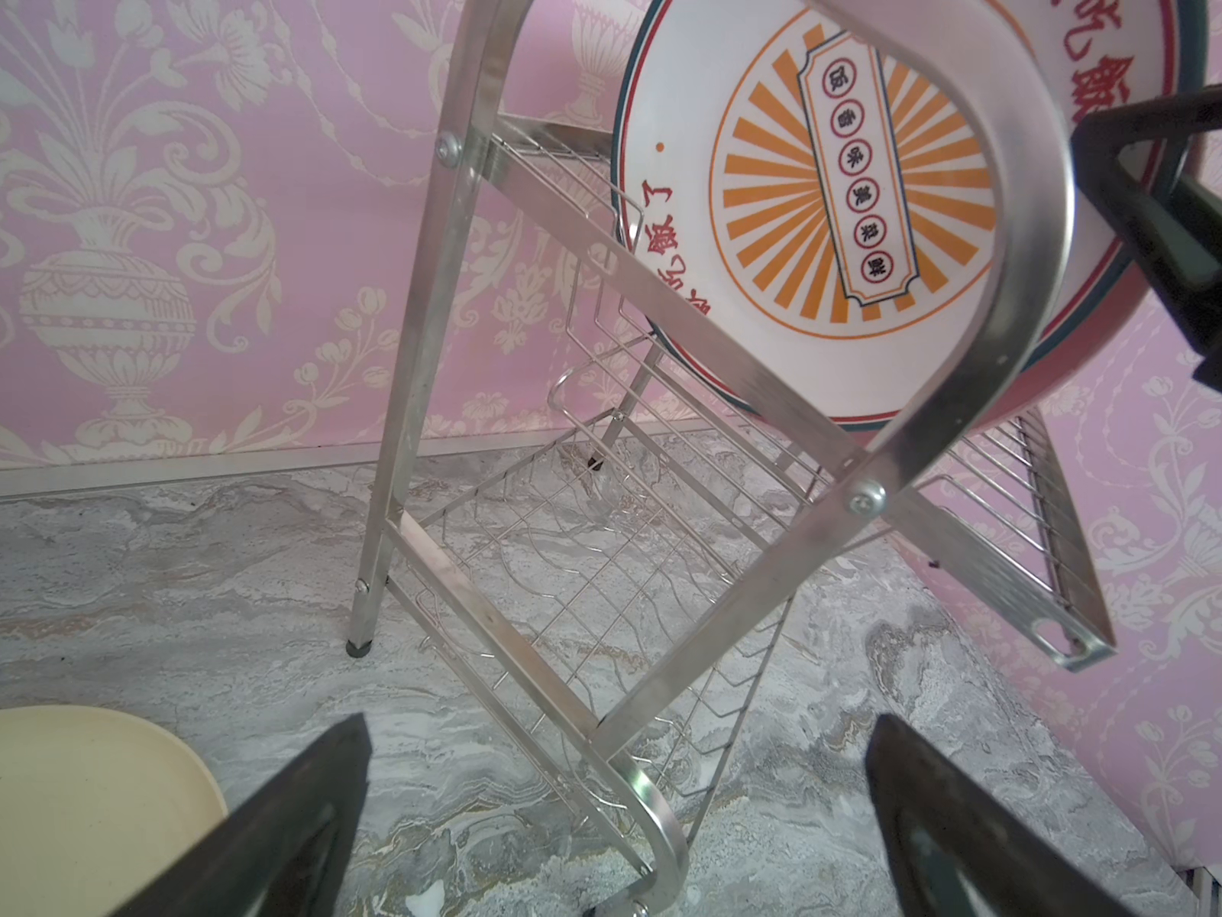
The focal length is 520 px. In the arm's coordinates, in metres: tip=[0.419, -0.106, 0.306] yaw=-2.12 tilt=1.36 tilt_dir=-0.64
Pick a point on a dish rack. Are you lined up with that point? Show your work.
Dish rack: at (1020, 262)
Spot straight below the gripper: below the image
Offset right in the image ≈ 0.048 m
Offset up in the image ≈ 0.060 m
Image right, in the arm's axes = (cos(yaw), sin(yaw)) = (cos(-2.12), sin(-2.12)) = (-0.522, -0.853)
Image up, in the arm's axes = (-sin(yaw), cos(yaw)) = (0.853, -0.522)
Move = offset right * image right + offset up * image up = 0.048 * (-0.522, -0.853) + 0.060 * (0.853, -0.522) = (0.026, -0.072) m
Goal = tip + move = (0.419, -0.106) + (0.026, -0.072) = (0.445, -0.178) m
Distance to move = sqrt(0.026^2 + (-0.072)^2) = 0.077 m
Lined up (within 0.02 m)? 0.077 >= 0.02, so no
